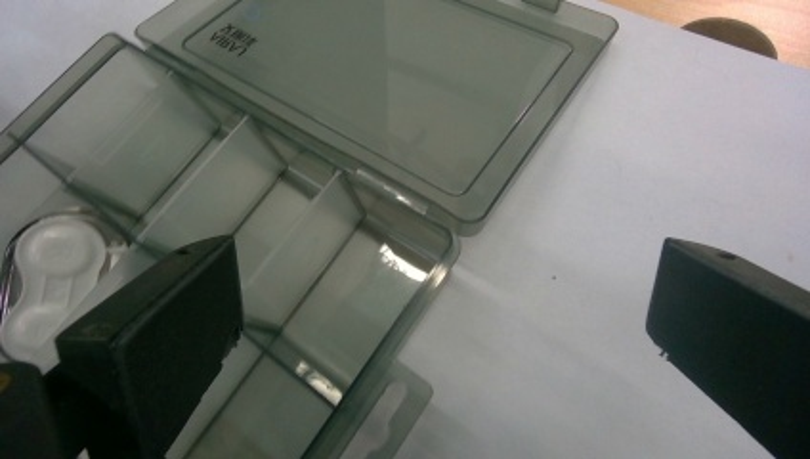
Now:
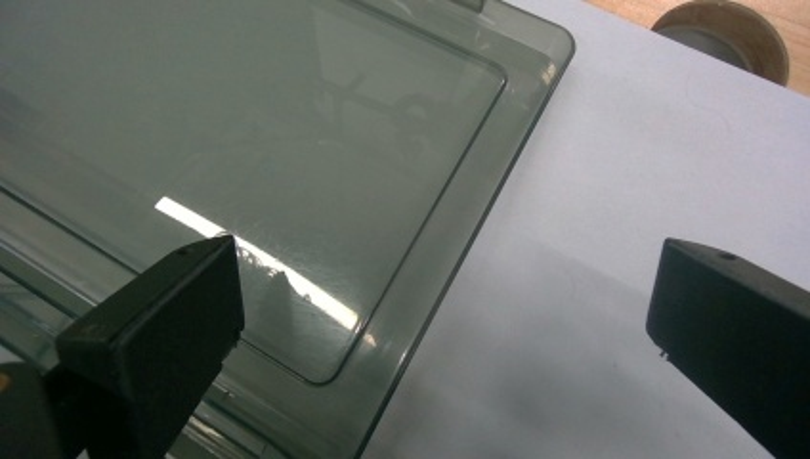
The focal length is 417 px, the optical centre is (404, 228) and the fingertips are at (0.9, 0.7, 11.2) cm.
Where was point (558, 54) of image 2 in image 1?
[606, 34]
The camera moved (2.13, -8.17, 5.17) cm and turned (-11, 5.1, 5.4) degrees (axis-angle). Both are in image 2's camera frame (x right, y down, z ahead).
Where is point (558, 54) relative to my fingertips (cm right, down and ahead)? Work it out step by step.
Same point in image 1: (606, 34)
Lens distortion: small
Corrected for the turn = (606, 34) rotated by (11, -5.1, -5.4) degrees = (559, -83)
Disparity in y = -83 - 54 = -137 px
Pixels from centre = -83 - 228 = -311 px
Depth = (focal length · move down - pixels from centre · move ahead) / disparity = (417 · (-8.17) - (-311) · 5.17) / (-137) = (-3406.89 - (-1607.87)) / (-137) = -1799.02 / (-137) = 13.1 cm
Right of the camera = (x - centre x) · depth / focal length = (558 - 404) · 13.1 / 417 = 4.8 cm
Down from the camera = (y - centre y) · depth / focal length = (54 - 228) · 13.1 / 417 = -5.5 cm
From the fingertips = (right, down, depth) - fingertips = (4.8, -5.5, 13.1) - (0.9, 0.7, 11.2) = (3.9, -6.2, 1.9) cm
Would closing now pinch that exact spot? no
